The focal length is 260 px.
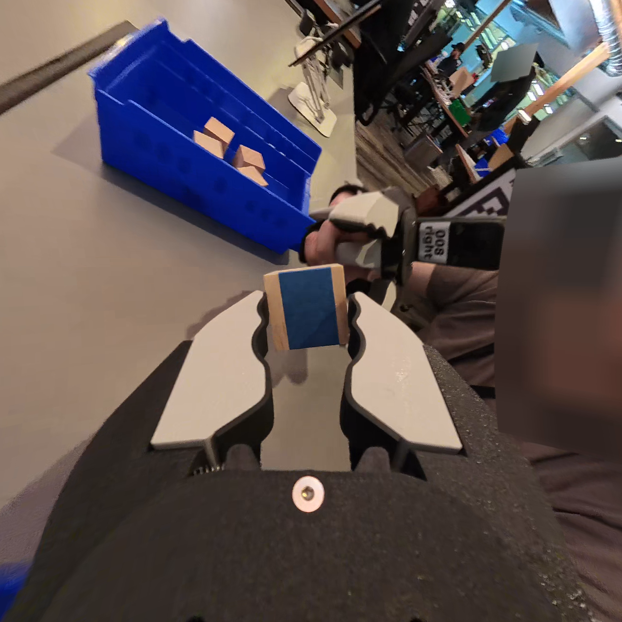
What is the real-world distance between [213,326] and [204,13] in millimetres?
1045

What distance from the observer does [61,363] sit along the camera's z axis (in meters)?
0.227

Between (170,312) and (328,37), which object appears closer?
(170,312)

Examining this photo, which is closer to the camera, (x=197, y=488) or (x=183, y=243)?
(x=197, y=488)

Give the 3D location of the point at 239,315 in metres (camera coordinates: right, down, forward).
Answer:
(-0.029, 0.002, 0.107)

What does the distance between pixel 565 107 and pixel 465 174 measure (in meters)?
4.199

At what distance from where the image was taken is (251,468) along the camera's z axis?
5.6 cm

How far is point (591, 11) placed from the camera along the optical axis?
13.269 feet

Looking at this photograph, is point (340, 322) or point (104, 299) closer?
point (340, 322)

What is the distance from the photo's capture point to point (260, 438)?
75 millimetres

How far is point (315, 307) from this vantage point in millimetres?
126

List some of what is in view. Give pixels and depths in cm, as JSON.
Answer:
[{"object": "grey worktop", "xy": [84, 303], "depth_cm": 25.5}, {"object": "wooden cube", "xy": [305, 312], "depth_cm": 12.7}]

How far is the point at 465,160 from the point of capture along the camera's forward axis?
269.8cm

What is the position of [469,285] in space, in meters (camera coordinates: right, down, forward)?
(0.259, -0.041, 0.426)

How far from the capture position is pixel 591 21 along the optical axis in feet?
13.582

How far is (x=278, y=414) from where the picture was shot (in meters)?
0.329

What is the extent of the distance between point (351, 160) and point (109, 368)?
0.947 meters

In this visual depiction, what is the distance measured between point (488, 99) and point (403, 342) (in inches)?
200.35
